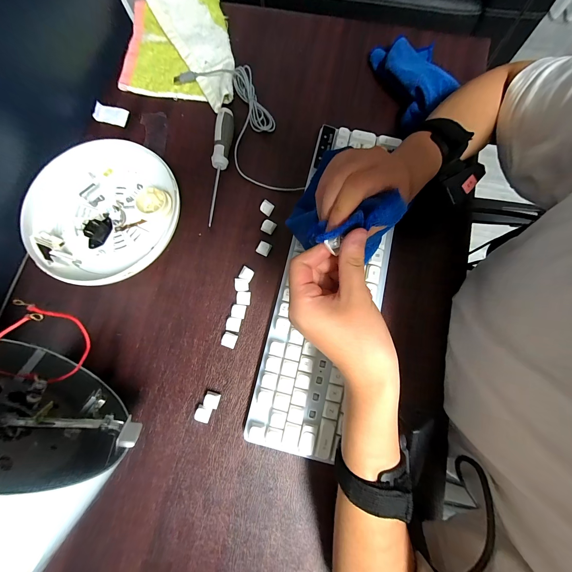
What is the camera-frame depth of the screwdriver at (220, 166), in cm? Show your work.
Opposite edges: (225, 107), (211, 226)
Actual size parallel to the image plane ≈ 17.4 cm
Size in the image = √((225 − 211)² + (226 − 107)²) = 120 px
Focal length ≈ 260 px
Depth = focal length × actual size ÷ size in the image = 260 × 17.4 ÷ 120 = 37.7 cm
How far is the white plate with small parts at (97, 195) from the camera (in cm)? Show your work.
Opposite edges: (20, 212), (180, 212)
Actual size parallel to the image plane ≈ 22.2 cm
Size in the image = 180 − 20 = 160 px
Depth = focal length × actual size ÷ size in the image = 260 × 22.2 ÷ 160 = 36.1 cm
